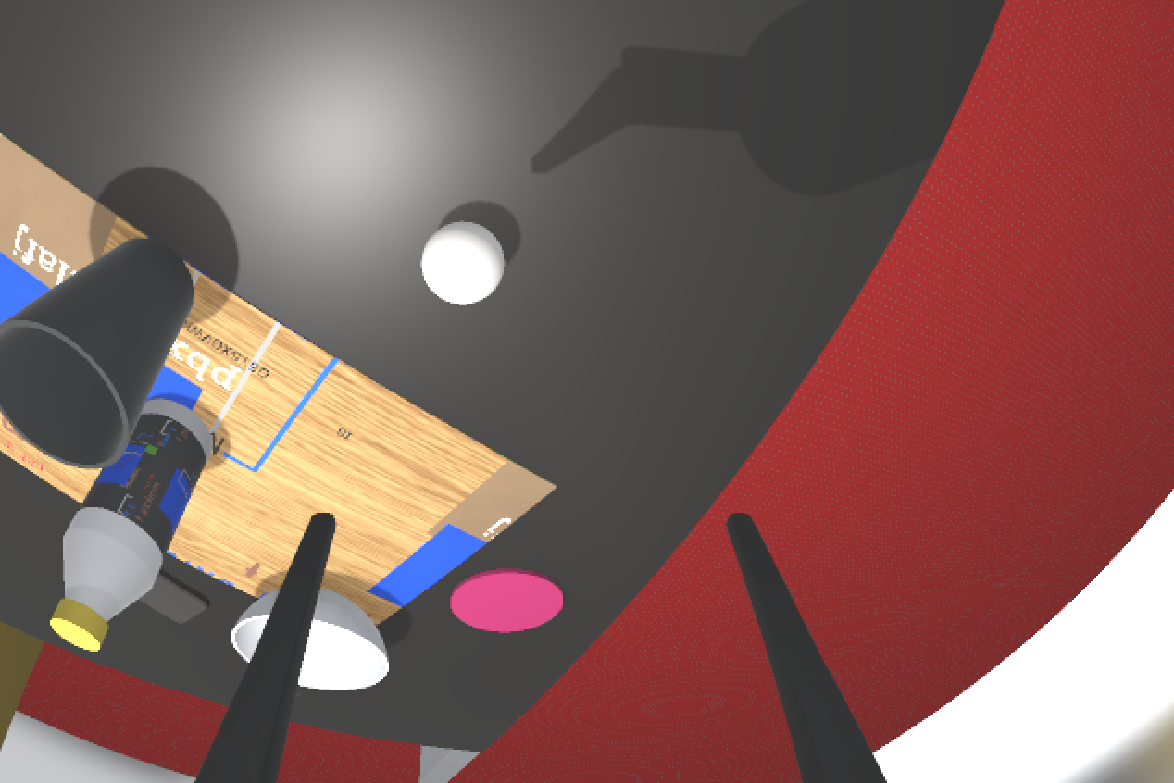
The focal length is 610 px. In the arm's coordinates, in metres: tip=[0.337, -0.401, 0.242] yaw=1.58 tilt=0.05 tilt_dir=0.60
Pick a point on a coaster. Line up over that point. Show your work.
Coaster: at (506, 600)
Where the gripper would land: (509, 245)
Gap right in the picture ≈ 0.005 m
Gap up in the picture ≈ -0.311 m
Picture right, in the arm's axes = (cos(yaw), sin(yaw)) = (cos(1.58), sin(1.58)) = (-0.009, 1.000)
Picture up, in the arm's axes = (-sin(yaw), cos(yaw)) = (-1.000, -0.009)
Move = gap right × picture right + gap up × picture up = 0.005 × (-0.009, 1.000) + (-0.311) × (-1.000, -0.009) = (0.311, 0.008) m
Goal = tip + move = (0.337, -0.401) + (0.311, 0.008) = (0.648, -0.393) m
Distance to move = √(0.311² + 0.008²) = 0.311 m
Lined up before the move (within 0.02 m)? 0.311 ≥ 0.02, so no
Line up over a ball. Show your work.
Ball: at (462, 263)
Where the gripper would land: (509, 245)
Gap right in the picture ≈ -0.023 m
Gap up in the picture ≈ 0.008 m, ignoring height (the point only appears below the landing spot because of the viewpoint)
Picture right, in the arm's axes = (cos(yaw), sin(yaw)) = (cos(1.58), sin(1.58)) = (-0.009, 1.000)
Picture up, in the arm's axes = (-sin(yaw), cos(yaw)) = (-1.000, -0.009)
Move = gap right × picture right + gap up × picture up = -0.023 × (-0.009, 1.000) + 0.008 × (-1.000, -0.009) = (-0.008, -0.023) m
Goal = tip + move = (0.337, -0.401) + (-0.008, -0.023) = (0.329, -0.424) m
Distance to move = √((-0.008)² + (-0.023)²) = 0.024 m
Lined up before the move (within 0.02 m)? 0.024 ≥ 0.02, so no
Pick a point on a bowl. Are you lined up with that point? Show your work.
Bowl: at (326, 645)
Where the gripper would land: (509, 245)
Gap right in the picture ≈ -0.158 m
Gap up in the picture ≈ -0.379 m
Picture right, in the arm's axes = (cos(yaw), sin(yaw)) = (cos(1.58), sin(1.58)) = (-0.009, 1.000)
Picture up, in the arm's axes = (-sin(yaw), cos(yaw)) = (-1.000, -0.009)
Move = gap right × picture right + gap up × picture up = -0.158 × (-0.009, 1.000) + (-0.379) × (-1.000, -0.009) = (0.380, -0.155) m
Goal = tip + move = (0.337, -0.401) + (0.380, -0.155) = (0.717, -0.556) m
Distance to move = √(0.380² + (-0.155)²) = 0.410 m
Lined up (within 0.02 m)? 0.410 ≥ 0.02, so no
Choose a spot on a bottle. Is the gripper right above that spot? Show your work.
Bottle: at (130, 521)
Where the gripper would land: (509, 245)
Gap right in the picture ≈ -0.206 m
Gap up in the picture ≈ -0.110 m
Picture right, in the arm's axes = (cos(yaw), sin(yaw)) = (cos(1.58), sin(1.58)) = (-0.009, 1.000)
Picture up, in the arm's axes = (-sin(yaw), cos(yaw)) = (-1.000, -0.009)
Move = gap right × picture right + gap up × picture up = -0.206 × (-0.009, 1.000) + (-0.110) × (-1.000, -0.009) = (0.112, -0.205) m
Goal = tip + move = (0.337, -0.401) + (0.112, -0.205) = (0.449, -0.606) m
Distance to move = √(0.112² + (-0.205)²) = 0.234 m
Lined up (within 0.02 m)? 0.234 ≥ 0.02, so no
